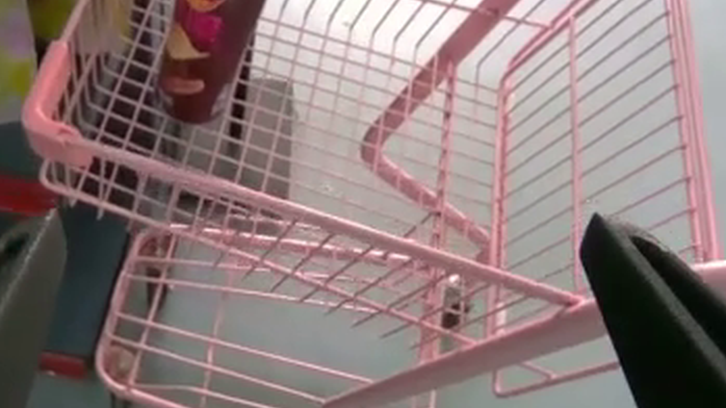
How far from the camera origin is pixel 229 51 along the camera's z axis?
52.9 centimetres

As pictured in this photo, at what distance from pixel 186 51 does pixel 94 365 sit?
1.990ft

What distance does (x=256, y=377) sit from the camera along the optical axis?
109.7cm

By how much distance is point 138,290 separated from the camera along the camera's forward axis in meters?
1.069

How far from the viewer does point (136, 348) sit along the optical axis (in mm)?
1029

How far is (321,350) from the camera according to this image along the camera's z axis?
1152 mm

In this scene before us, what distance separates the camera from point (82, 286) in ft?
3.210

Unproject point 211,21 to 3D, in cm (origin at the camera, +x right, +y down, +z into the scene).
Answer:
(-11.1, -13.1, 49.7)

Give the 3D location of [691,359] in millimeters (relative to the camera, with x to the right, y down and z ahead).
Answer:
(42, 20, 94)

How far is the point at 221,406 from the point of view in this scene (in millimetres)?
1049

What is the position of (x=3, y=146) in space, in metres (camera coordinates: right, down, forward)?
(-0.356, -0.058, 0.641)

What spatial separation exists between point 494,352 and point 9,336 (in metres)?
0.426

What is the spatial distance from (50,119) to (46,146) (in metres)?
0.019

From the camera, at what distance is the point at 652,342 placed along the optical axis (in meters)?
0.104

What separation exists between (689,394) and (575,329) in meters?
0.340

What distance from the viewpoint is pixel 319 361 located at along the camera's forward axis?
1.142 meters
